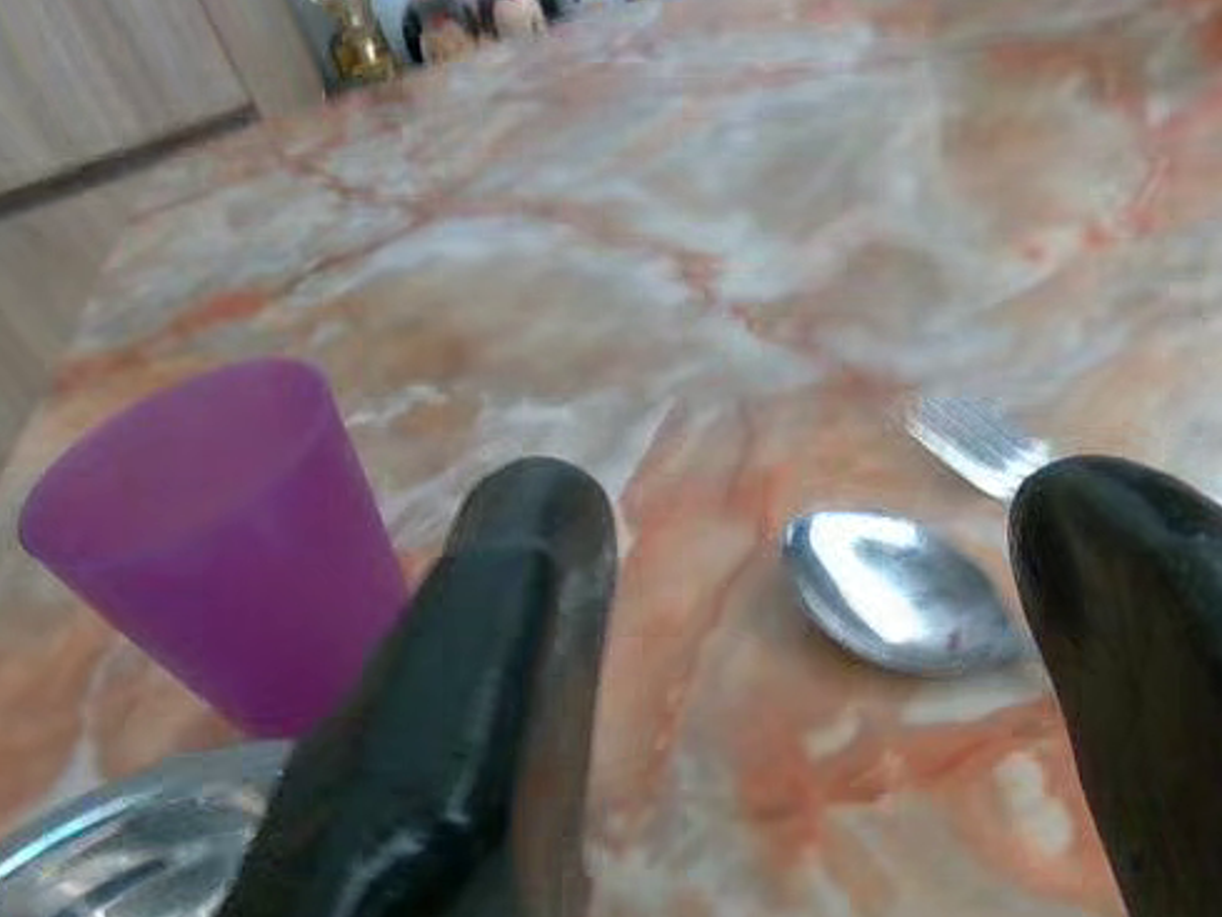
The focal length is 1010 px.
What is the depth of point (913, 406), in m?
0.304
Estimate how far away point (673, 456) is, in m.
0.316
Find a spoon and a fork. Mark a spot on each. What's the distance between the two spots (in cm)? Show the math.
Spoon: at (895, 588), depth ≈ 22.9 cm
Fork: at (983, 443), depth ≈ 28.1 cm
Offset across the image ≈ 5.1 cm
Depth offset = 28.1 - 22.9 = 5.2 cm
Straight-line distance = sqrt(offset across the image^2 + depth offset^2) = sqrt(5.1^2 + 5.2^2) = 7.3 cm
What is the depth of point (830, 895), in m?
0.192
